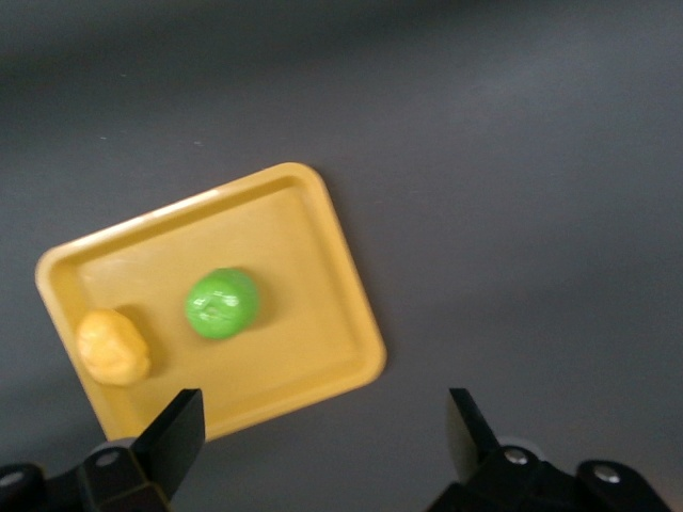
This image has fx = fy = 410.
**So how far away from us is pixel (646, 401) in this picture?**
Estimated at 51.8 centimeters.

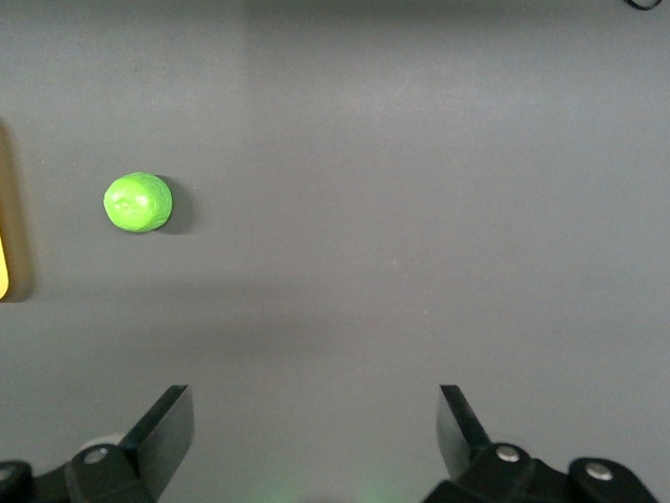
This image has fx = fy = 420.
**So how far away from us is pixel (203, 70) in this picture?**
Estimated at 53.4 centimeters.

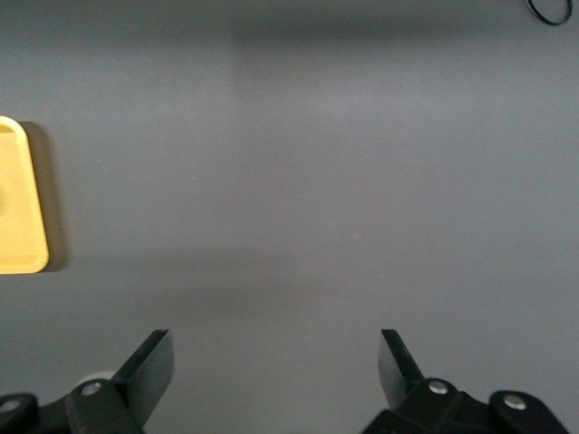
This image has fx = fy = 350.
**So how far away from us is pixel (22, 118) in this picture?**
Estimated at 58.6 centimeters.

